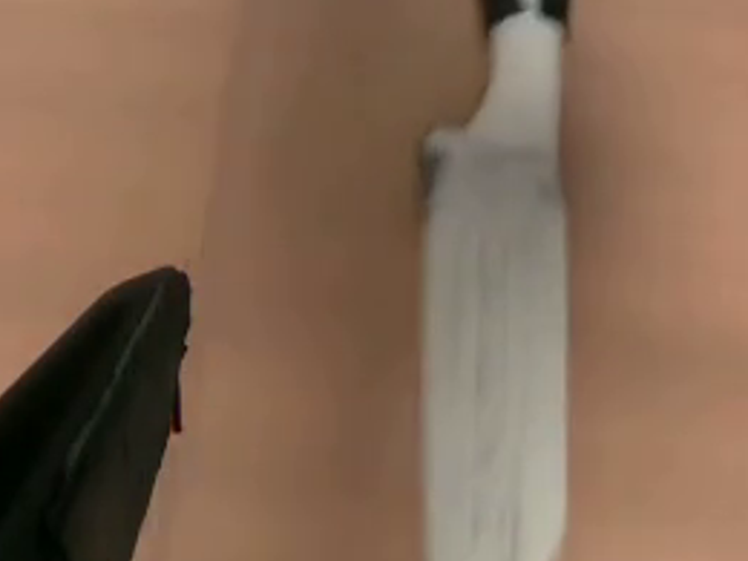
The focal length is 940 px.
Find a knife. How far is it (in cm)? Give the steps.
Location: (502, 421)
Opposite edges: (424, 252), (568, 253)
Apparent span = √((568 − 424)² + (253 − 252)²) = 144 px
Actual span ≈ 4.7 cm
Depth = focal length × actual span / apparent span = 940 × 4.7 / 144 = 30.7 cm
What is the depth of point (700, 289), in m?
0.316
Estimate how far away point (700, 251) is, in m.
0.321
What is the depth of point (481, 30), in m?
0.345
